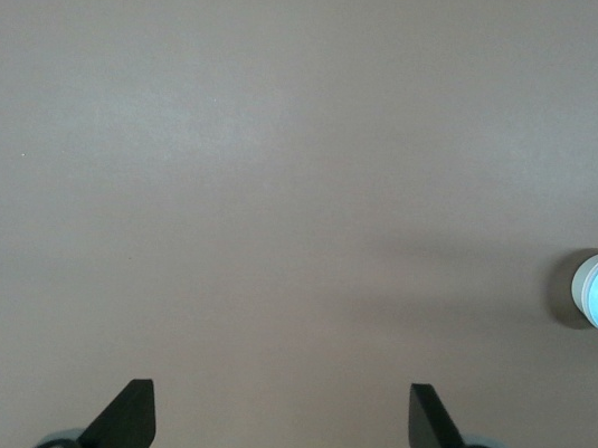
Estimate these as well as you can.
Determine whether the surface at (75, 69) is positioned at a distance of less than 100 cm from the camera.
yes
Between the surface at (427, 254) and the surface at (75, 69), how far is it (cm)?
55.2 cm
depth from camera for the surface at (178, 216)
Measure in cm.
62.0 cm
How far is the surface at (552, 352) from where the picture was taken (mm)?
613 mm
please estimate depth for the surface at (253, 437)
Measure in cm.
63.9 cm
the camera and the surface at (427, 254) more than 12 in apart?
yes
